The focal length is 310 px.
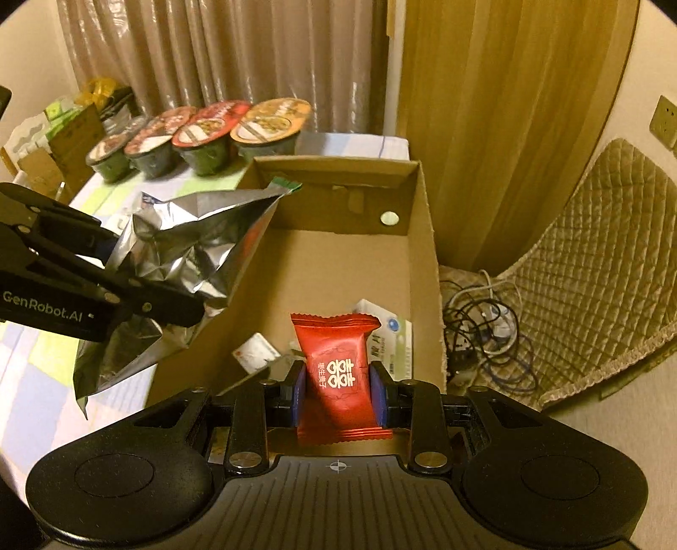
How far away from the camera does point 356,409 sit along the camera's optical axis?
11.2 centimetres

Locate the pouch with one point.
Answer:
[190,253]

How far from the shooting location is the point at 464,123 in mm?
584

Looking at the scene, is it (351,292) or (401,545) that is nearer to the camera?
(401,545)

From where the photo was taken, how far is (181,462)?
49 mm

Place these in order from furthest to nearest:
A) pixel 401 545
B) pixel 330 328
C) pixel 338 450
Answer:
1. pixel 338 450
2. pixel 330 328
3. pixel 401 545

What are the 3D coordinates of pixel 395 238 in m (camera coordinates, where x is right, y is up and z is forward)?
(0.092, 0.067, 0.442)

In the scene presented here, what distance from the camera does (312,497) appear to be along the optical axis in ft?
0.15

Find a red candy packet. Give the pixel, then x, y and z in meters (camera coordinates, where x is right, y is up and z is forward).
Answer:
(339, 373), at (0.003, -0.034, 0.116)

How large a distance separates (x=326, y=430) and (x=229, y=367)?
228 millimetres

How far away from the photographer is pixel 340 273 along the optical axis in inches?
16.09

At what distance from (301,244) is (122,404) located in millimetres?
336

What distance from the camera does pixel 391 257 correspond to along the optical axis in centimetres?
42.2

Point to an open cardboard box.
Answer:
(420, 237)

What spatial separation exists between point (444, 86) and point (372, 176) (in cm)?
36.8

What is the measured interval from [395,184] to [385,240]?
89 millimetres

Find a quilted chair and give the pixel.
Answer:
(601, 270)

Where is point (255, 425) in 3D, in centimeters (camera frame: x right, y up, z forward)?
(-1.8, -3.4, 6.8)

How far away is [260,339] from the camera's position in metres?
0.32

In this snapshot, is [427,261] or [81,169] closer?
[427,261]

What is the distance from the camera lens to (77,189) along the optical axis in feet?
2.30
